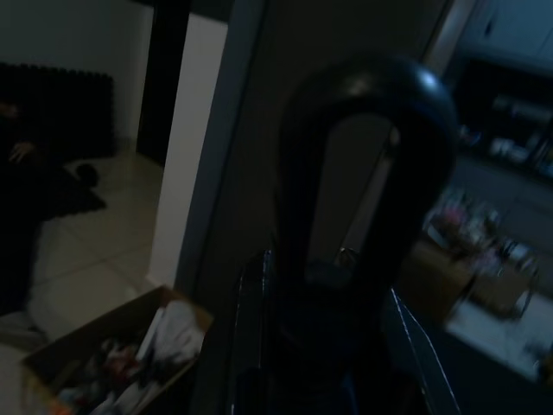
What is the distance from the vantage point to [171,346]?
3.501ft

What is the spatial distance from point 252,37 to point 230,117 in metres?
0.227

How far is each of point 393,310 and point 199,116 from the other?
3.262 feet

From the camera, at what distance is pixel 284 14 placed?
3.049 ft

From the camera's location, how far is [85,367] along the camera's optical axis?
0.967 m

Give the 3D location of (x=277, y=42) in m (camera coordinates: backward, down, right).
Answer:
(-0.956, -0.442, -0.007)

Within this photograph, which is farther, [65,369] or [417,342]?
[65,369]

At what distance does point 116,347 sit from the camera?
1.003m

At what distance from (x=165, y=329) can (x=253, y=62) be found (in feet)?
2.732

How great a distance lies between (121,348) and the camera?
101.5 cm

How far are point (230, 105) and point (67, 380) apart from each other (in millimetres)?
870

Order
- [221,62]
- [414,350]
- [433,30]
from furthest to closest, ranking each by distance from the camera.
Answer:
[221,62] > [433,30] > [414,350]

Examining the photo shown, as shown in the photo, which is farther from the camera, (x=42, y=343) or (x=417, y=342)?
(x=42, y=343)

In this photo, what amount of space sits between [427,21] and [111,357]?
114.6 cm

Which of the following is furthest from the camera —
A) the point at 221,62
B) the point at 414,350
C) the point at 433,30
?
the point at 221,62

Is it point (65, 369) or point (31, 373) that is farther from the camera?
point (65, 369)

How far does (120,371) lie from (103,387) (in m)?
0.051

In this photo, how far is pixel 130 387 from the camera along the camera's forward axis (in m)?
0.869

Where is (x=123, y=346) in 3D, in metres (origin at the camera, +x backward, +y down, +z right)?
(-1.046, 0.414, -0.464)

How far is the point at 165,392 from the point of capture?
0.895 metres

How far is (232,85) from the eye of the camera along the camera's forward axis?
3.275 ft

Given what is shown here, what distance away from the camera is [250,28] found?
37.34 inches

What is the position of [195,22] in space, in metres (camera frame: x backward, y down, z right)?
(-0.932, -0.484, -0.224)
